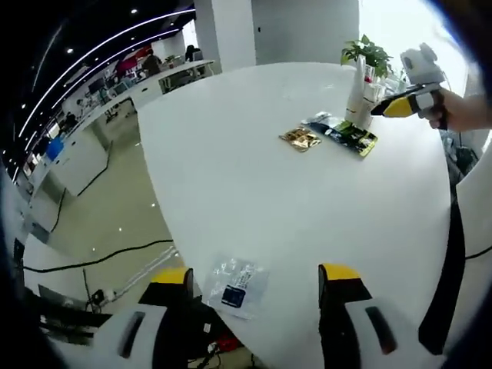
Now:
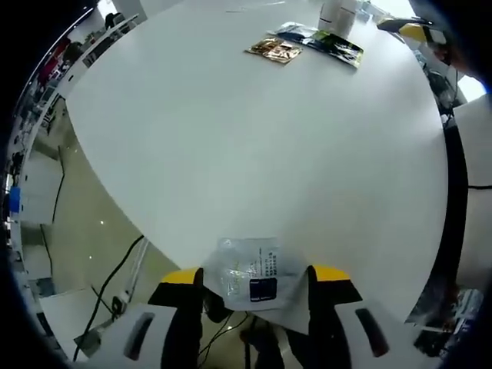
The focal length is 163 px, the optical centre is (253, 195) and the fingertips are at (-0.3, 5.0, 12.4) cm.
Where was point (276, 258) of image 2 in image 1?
[250, 277]
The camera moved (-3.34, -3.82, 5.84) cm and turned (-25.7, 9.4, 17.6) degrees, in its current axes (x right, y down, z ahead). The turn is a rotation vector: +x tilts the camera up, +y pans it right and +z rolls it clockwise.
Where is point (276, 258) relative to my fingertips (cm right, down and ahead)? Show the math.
In image 1: (250, 277)
Lens distortion: too large to triangulate
Depth ≈ 12.2 cm
Right of the camera ≈ 1.8 cm
Down from the camera ≈ 5.1 cm
Offset = (right, down, depth) − fingertips = (1.8, 5.1, 12.2) − (-0.3, 5.0, 12.4) = (2.1, 0.1, -0.2) cm
Between the fingers? maybe
